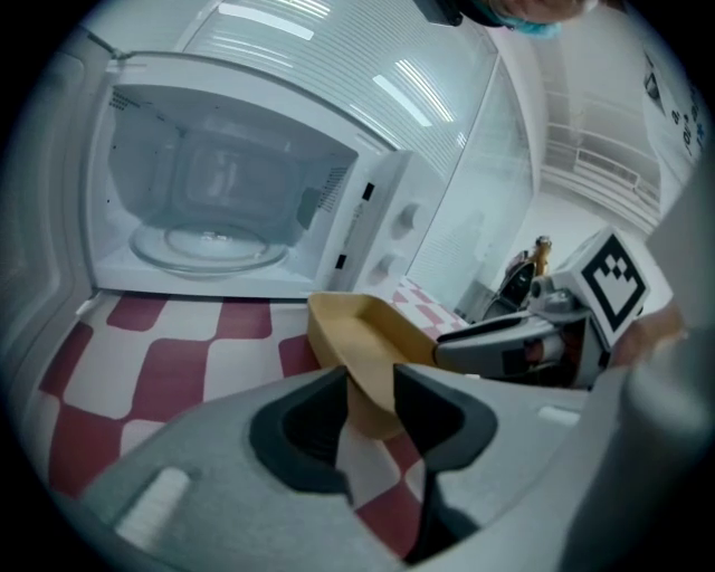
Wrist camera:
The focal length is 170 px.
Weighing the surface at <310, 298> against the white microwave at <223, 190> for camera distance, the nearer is the surface at <310, 298>.
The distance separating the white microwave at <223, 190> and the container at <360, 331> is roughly 0.42 m.
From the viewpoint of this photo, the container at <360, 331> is 0.22 m away.
